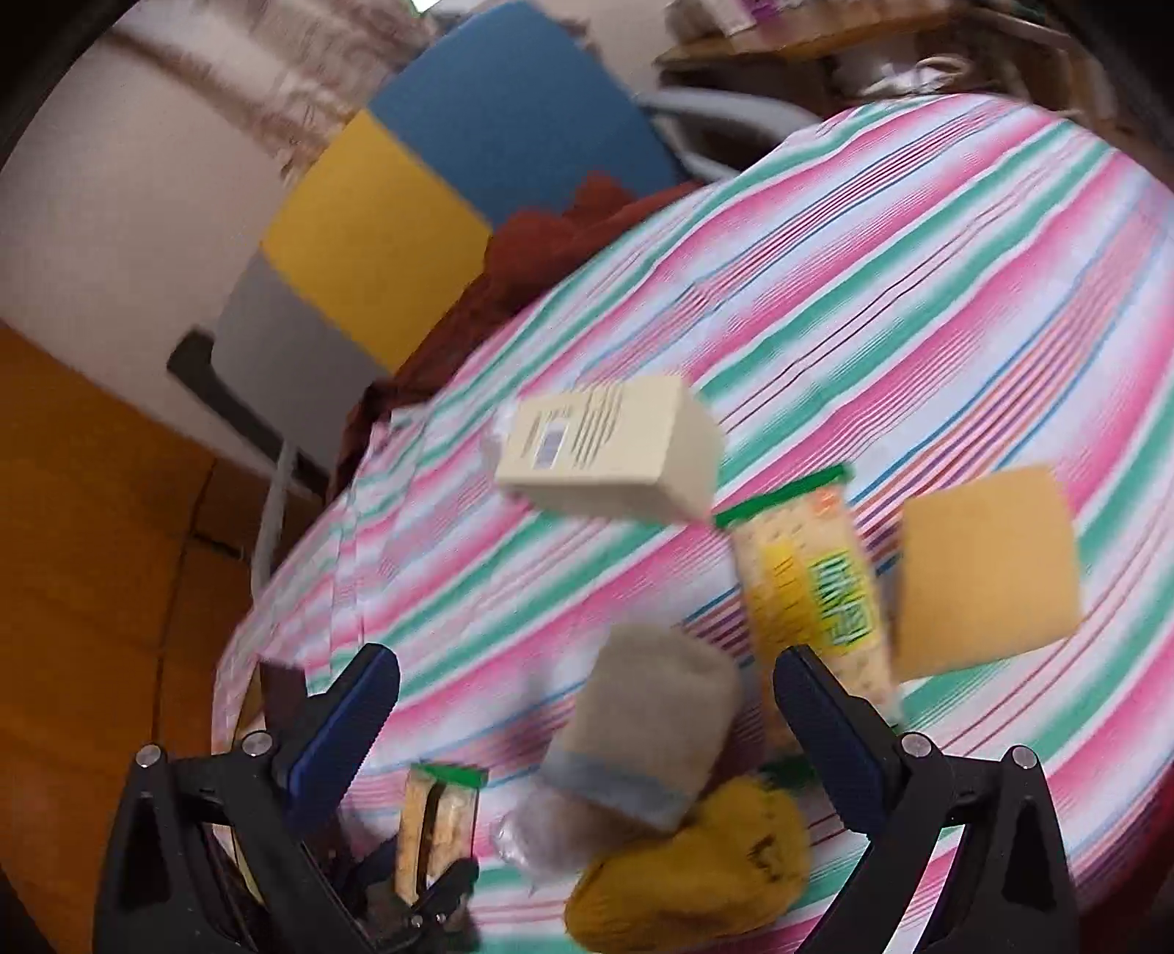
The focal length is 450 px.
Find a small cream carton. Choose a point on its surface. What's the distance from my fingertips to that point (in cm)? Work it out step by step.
Where the fingertips would meet: pixel (588, 639), depth: about 12.9 cm
Small cream carton: pixel (633, 448), depth: about 17.7 cm
Forward = object depth - fingertip depth = 17.7 - 12.9 = 4.8 cm
Right of the fingertips: about 1.8 cm
Down from the fingertips: about -6.2 cm
Straight-line distance = sqrt(forward^2 + right^2 + down^2) = sqrt(4.8^2 + 1.8^2 + (-6.2)^2) = 8.0 cm
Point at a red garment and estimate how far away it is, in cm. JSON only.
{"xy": [536, 246], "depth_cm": 35.4}
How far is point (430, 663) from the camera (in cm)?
27.1
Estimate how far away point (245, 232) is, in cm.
73.3
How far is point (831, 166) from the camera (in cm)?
22.5
